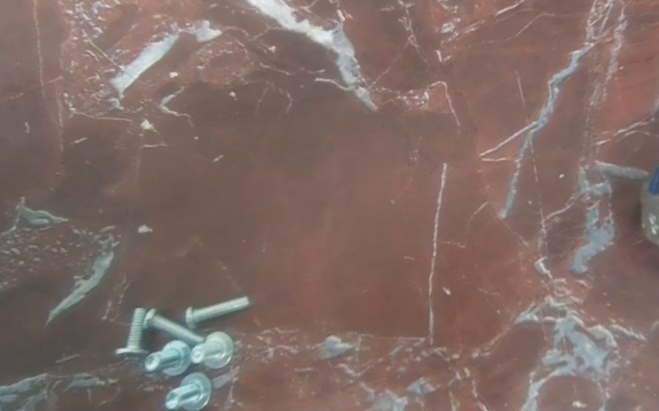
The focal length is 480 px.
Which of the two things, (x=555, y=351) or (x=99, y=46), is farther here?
(x=99, y=46)

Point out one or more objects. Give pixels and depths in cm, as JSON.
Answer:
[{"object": "screws", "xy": [211, 349], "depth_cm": 18.7}]

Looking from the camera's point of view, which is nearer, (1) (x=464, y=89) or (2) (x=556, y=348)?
(2) (x=556, y=348)

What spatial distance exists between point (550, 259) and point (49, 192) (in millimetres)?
199

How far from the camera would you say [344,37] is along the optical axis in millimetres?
197

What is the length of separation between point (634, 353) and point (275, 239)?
0.13 meters

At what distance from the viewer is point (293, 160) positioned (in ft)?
0.64

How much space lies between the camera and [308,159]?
0.19 metres

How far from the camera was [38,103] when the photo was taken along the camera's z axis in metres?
0.23

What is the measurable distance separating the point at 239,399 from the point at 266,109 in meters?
0.10

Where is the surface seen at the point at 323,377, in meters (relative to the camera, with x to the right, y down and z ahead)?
(0.000, 0.056, 0.178)

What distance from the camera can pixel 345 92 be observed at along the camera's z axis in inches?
7.59

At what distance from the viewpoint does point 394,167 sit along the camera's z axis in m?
0.18

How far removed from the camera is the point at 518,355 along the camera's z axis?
0.16 m

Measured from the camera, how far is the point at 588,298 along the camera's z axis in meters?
0.16

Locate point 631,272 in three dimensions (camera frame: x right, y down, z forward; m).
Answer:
(0.106, 0.022, 0.155)

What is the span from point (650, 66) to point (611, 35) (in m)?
0.02

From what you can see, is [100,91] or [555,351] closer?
[555,351]
